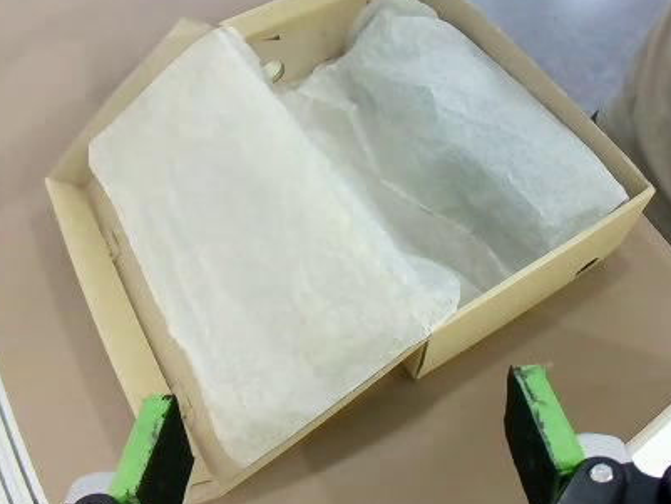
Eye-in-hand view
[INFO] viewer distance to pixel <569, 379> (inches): 17.6
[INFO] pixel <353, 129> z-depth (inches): 21.7
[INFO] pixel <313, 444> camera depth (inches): 18.0
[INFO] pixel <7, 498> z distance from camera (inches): 22.1
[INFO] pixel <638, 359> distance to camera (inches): 17.4
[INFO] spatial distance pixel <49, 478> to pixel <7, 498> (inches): 6.0
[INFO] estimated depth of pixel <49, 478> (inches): 18.6
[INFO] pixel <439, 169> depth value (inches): 19.4
